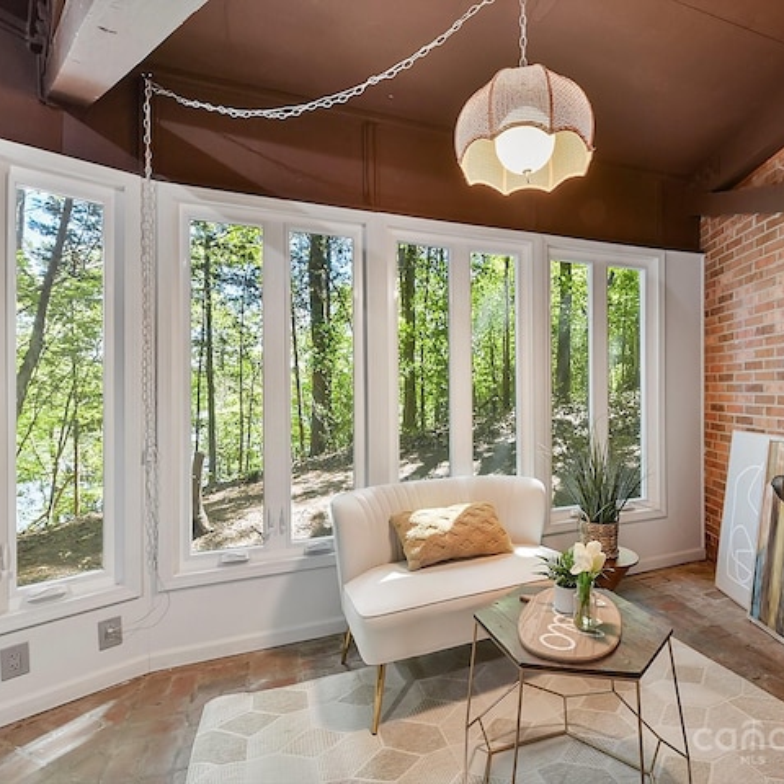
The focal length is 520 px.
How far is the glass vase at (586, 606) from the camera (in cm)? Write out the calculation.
Opposite edges: (581, 574), (591, 633)
Real span ~ 21.0 cm
Apparent span = sqrt((591 - 581)**2 + (633 - 574)**2) = 60 px
Depth = focal length * real span / apparent span = 520 * 21.0 / 60 = 182.0 cm
